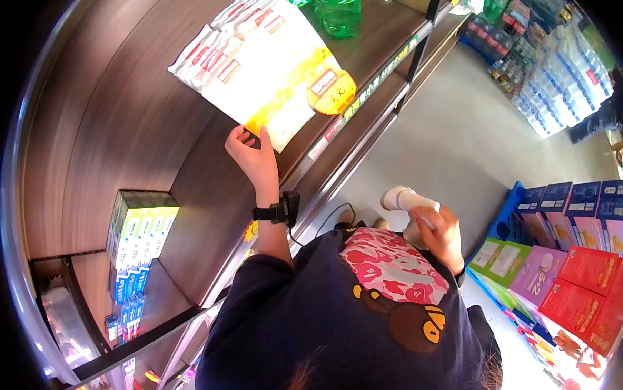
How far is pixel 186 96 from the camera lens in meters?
0.421

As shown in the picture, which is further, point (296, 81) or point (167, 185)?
point (167, 185)

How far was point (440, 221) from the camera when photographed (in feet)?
0.995

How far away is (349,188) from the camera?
1.340m

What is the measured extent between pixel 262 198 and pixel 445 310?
1.106ft

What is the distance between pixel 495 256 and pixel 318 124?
3.819ft

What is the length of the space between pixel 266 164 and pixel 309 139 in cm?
14.7

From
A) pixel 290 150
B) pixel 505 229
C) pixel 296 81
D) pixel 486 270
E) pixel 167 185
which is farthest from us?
pixel 505 229

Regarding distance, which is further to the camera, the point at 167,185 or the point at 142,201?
the point at 167,185

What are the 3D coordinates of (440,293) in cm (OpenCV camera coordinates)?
(15.8, 12.0, 20.5)

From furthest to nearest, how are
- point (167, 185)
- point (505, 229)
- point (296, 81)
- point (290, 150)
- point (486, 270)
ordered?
point (505, 229) → point (486, 270) → point (167, 185) → point (290, 150) → point (296, 81)

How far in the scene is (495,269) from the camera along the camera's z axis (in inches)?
29.40

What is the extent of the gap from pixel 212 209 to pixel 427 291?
1.705ft

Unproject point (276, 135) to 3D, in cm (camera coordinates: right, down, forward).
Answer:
(-7.7, -13.1, 45.4)

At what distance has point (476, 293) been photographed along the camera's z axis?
104.7cm

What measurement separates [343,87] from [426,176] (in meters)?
0.988

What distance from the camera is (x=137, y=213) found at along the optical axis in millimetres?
398

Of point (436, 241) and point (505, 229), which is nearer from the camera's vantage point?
point (436, 241)

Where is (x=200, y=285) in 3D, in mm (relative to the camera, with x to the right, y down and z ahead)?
(-333, 261, 525)

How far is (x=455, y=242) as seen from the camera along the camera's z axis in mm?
311

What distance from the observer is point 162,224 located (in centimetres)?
51.5

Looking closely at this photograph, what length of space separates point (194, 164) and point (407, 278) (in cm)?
58.3

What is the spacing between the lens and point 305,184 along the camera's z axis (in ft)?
2.946
